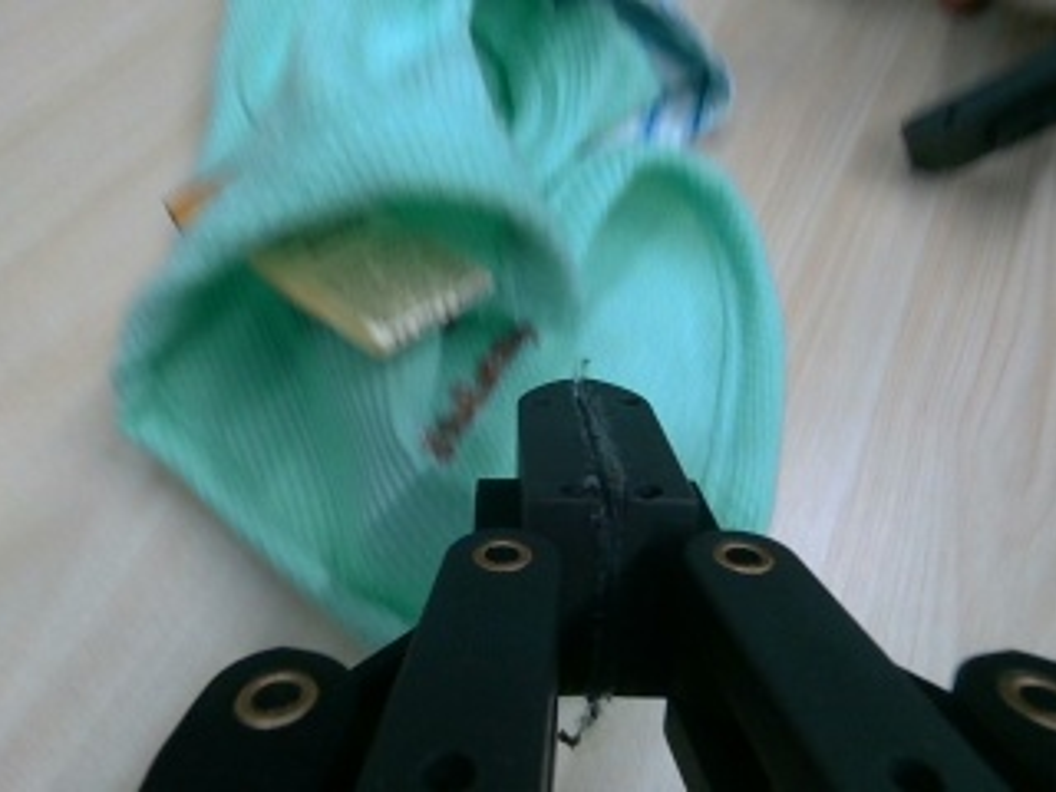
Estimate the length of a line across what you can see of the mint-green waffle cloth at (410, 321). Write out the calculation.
Real size: about 13.7 cm
Opposite edges: (130, 321), (780, 321)
Size in pixels = 780 - 130 = 650 px
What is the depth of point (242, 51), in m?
0.187
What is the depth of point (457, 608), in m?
0.064
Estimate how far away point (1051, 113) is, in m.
0.183
